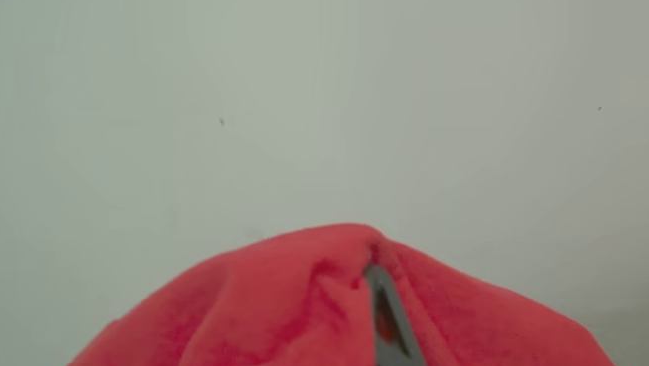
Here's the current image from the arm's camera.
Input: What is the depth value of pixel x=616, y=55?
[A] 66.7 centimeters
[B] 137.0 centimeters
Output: [A] 66.7 centimeters
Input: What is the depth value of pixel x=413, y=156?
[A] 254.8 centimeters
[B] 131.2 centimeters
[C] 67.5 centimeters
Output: [C] 67.5 centimeters
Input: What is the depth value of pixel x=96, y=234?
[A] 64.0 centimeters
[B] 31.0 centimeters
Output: [A] 64.0 centimeters
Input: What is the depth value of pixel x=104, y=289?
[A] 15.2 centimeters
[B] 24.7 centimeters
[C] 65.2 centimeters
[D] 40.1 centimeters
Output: [C] 65.2 centimeters
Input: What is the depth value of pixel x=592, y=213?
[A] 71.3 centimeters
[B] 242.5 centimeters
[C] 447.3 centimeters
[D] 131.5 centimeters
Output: [A] 71.3 centimeters
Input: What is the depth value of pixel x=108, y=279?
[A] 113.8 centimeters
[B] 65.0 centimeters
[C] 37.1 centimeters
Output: [B] 65.0 centimeters
